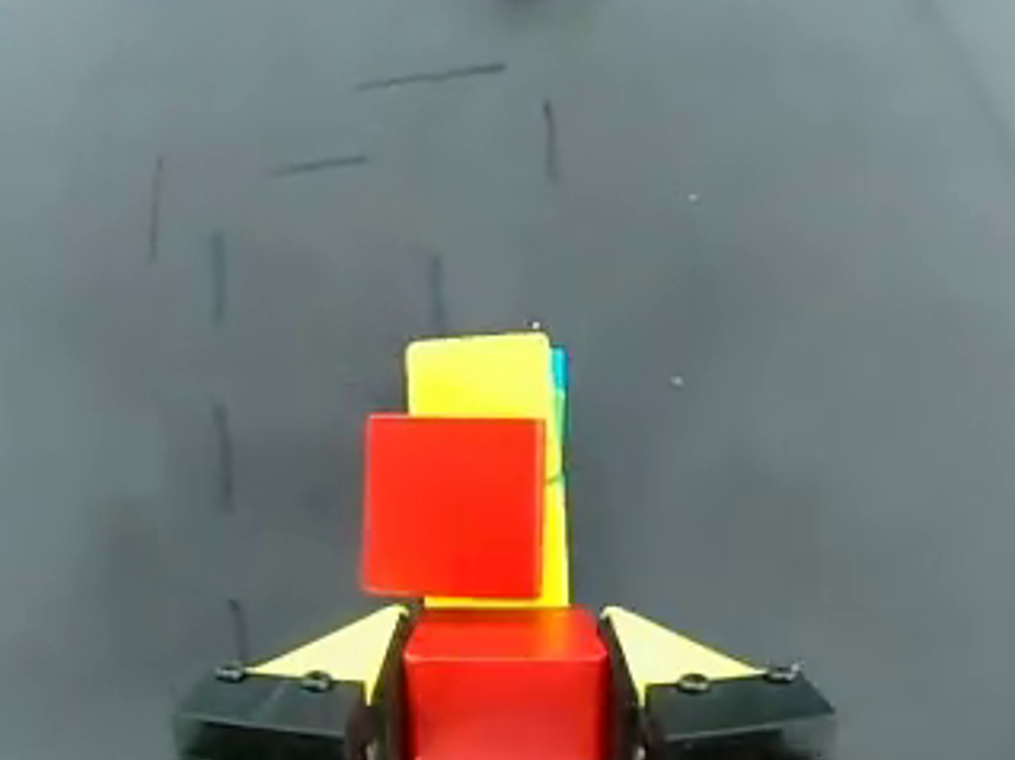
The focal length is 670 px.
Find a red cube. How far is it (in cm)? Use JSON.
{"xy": [454, 483], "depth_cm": 10.8}
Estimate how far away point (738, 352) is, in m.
0.23
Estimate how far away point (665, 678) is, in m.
0.08
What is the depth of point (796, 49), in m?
0.24
